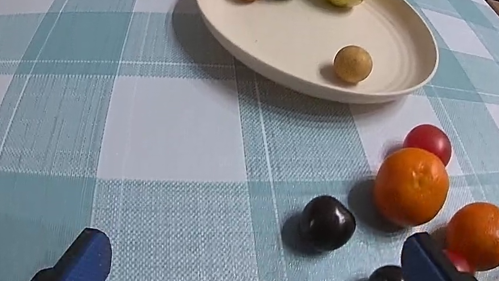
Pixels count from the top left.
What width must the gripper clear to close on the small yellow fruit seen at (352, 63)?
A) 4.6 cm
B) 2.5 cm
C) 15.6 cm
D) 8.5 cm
B) 2.5 cm
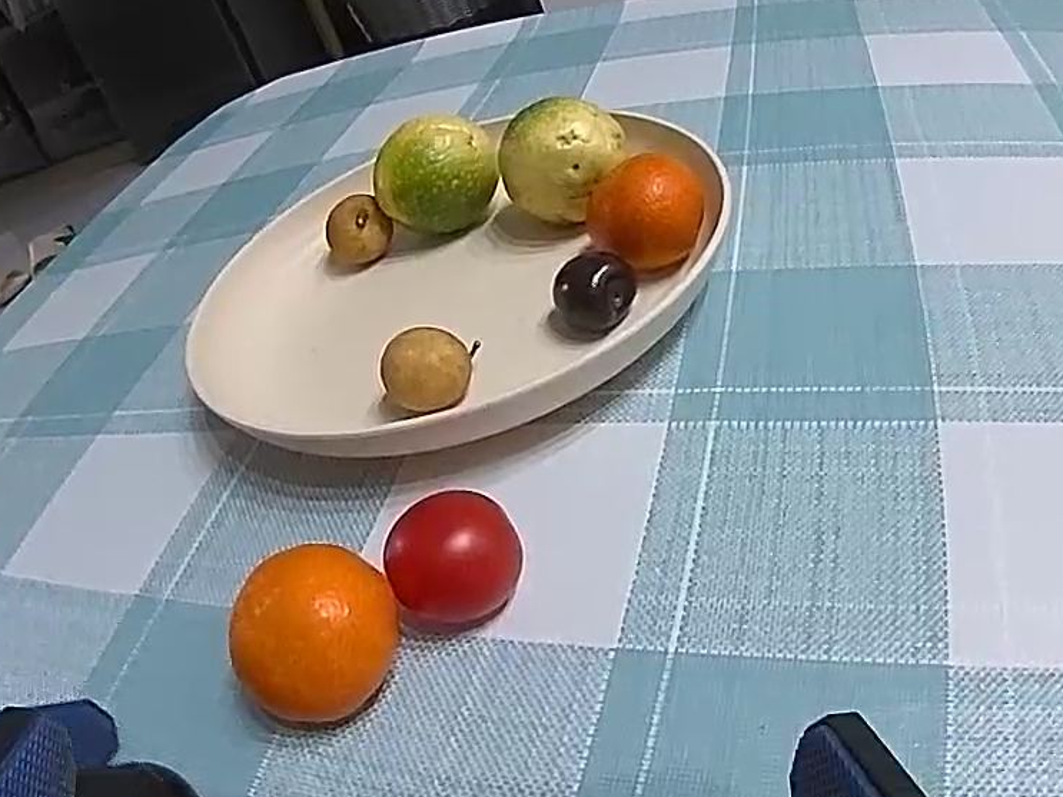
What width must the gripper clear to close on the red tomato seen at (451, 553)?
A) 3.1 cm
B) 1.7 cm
A) 3.1 cm
